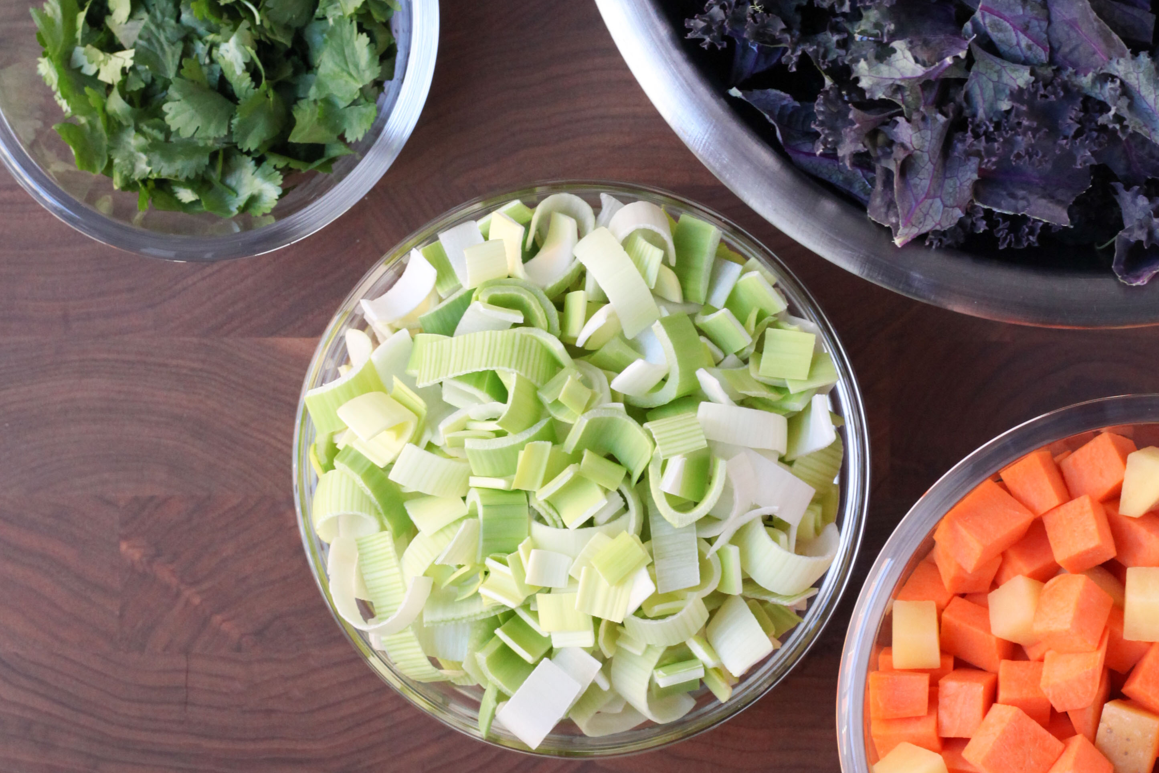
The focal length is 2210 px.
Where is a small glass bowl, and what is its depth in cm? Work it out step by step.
Position in the image: (468, 693)
Opposite edges: (324, 334), (822, 627)
Apparent size = sqrt((822 - 324)**2 + (627 - 334)**2) = 578 px
Real size ~ 14.5 cm
Distance = focal length * real size / apparent size = 2210 * 14.5 / 578 = 55.4 cm
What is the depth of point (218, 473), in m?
0.58
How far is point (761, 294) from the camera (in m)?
0.55
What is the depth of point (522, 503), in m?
0.54
